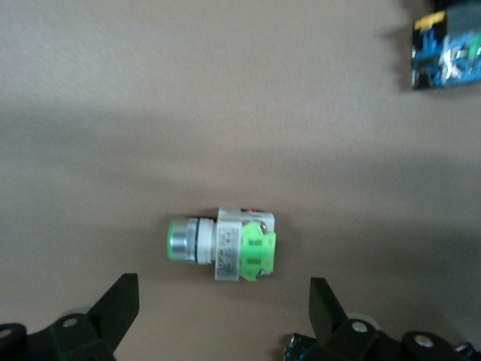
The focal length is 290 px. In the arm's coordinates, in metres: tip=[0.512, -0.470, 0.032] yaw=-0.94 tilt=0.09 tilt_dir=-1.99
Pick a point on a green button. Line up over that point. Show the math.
Green button: at (222, 244)
Spot straight below the gripper: (225, 266)
Error right in the picture ~ -0.001 m
Error up in the picture ~ 0.028 m
Picture right, in the arm's axes = (cos(yaw), sin(yaw)) = (cos(-0.94), sin(-0.94)) = (0.590, -0.808)
Picture up, in the arm's axes = (-sin(yaw), cos(yaw)) = (0.808, 0.590)
Move = error right * picture right + error up * picture up = -0.001 * (0.590, -0.808) + 0.028 * (0.808, 0.590) = (0.022, 0.017) m
Target = tip + move = (0.512, -0.470) + (0.022, 0.017) = (0.534, -0.453) m
Distance to move = sqrt(0.022**2 + 0.017**2) = 0.028 m
Already lined up (within 0.02 m)? 0.028 >= 0.02, so no
